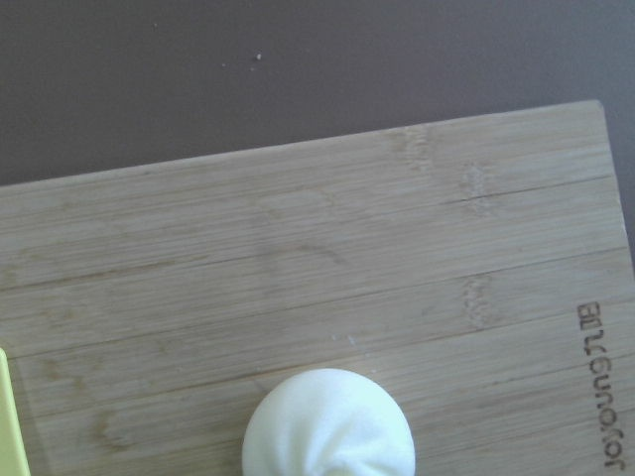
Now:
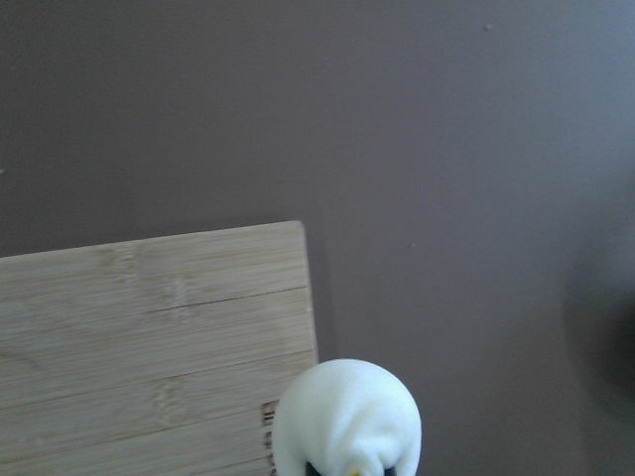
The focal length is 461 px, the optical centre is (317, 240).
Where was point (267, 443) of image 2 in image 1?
[587, 349]
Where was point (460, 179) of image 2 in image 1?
out of view
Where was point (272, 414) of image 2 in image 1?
[590, 317]
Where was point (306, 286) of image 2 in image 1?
[612, 174]
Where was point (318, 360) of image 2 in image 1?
[629, 261]
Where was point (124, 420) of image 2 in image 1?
[433, 322]
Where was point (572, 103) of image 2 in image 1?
out of view
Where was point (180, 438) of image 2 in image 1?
[492, 343]
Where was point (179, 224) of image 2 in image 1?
[461, 110]
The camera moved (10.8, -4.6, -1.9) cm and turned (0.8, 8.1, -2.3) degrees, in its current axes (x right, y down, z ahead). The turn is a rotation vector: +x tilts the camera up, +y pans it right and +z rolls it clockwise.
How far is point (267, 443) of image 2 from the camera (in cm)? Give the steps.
Match in image 1: (587, 349)
Lens distortion: small
With the camera's turn undone = (587, 349) rotated by (-0.8, -8.1, 2.3) degrees = (502, 357)
Disparity in x = 502 - 267 = 235 px
Pixels from centre = 502 - 317 = 185 px
Depth = (focal length × move right - pixels from centre × move ahead) / disparity = (461 × 10.8 - 185 × (-1.9)) / 235 = (4978.8 - (-351.5)) / 235 = 5330.3 / 235 = 22.7 cm
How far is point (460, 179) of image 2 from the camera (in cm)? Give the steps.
Match in image 1: out of view, so can't triangulate
Estimated depth ≈ 27.2 cm
